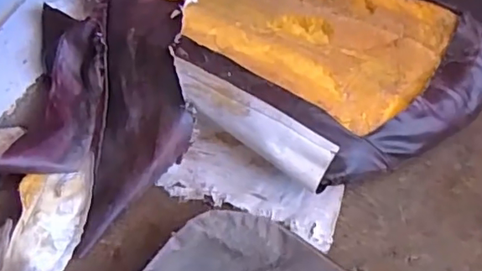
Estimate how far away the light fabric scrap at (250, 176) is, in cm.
62.6
